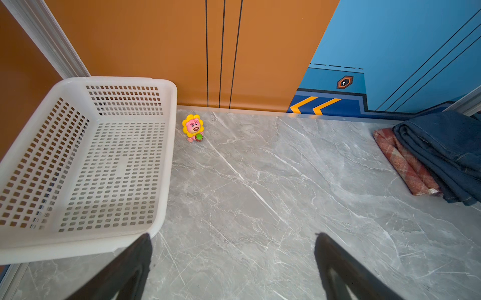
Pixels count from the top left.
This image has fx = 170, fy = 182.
Suppose the camera sits at the origin with axes x forward, y left, z up. Where, in cm, is the small yellow flower toy? -> (43.0, 10.6, 5.4)
